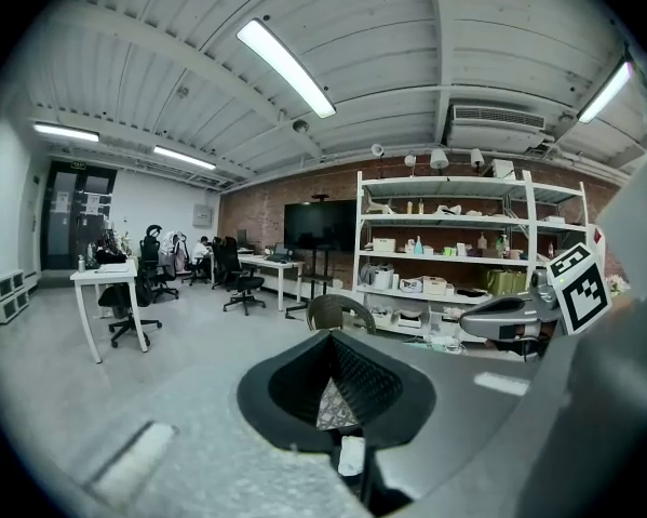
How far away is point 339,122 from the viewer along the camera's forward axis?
6.371ft

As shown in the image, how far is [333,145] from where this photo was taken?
2538mm

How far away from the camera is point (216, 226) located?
4.451 meters

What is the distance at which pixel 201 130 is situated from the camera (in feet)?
6.035

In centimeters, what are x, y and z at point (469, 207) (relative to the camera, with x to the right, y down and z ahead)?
(198.2, -68.6, 170.7)

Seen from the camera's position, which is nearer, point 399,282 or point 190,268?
point 399,282

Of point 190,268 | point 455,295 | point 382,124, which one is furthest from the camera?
point 190,268

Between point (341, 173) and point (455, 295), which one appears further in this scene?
point (341, 173)

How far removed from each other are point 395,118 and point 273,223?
286.9 cm

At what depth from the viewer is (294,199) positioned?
10.014 feet

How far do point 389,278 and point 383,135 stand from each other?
2.216 m

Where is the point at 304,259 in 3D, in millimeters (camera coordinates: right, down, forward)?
(-353, 0, 2939)

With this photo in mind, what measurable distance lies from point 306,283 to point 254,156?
9.268 ft

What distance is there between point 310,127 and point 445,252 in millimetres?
2540

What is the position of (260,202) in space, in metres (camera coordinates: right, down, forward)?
(-1.451, -1.293, 3.507)

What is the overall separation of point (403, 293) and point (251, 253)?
10.202 ft

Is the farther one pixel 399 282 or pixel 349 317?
pixel 349 317

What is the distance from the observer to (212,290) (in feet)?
9.895

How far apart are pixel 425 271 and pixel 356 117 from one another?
7.700 ft

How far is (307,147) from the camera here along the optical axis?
2352 millimetres

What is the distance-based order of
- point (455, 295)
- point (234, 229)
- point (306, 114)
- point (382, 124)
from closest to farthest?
point (455, 295) < point (306, 114) < point (382, 124) < point (234, 229)

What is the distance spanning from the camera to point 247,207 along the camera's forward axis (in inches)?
146.76

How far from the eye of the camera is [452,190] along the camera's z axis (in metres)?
1.624
